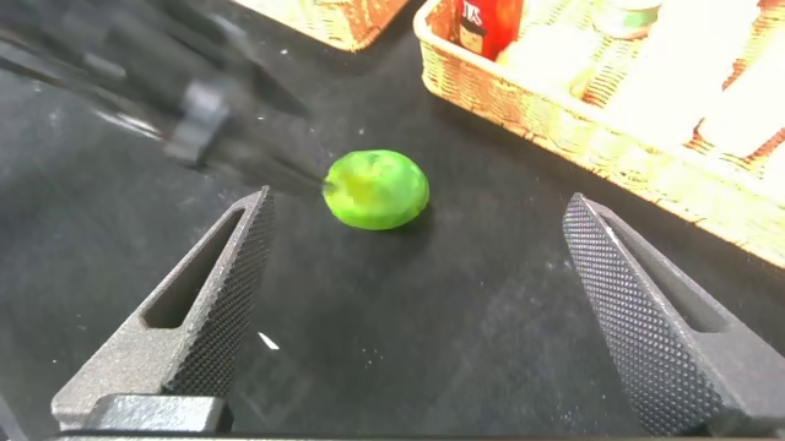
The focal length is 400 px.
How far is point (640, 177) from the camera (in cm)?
29.6
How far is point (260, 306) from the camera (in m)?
0.340
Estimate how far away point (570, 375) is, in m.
0.274
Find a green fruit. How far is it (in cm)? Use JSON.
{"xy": [377, 191], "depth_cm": 30.1}
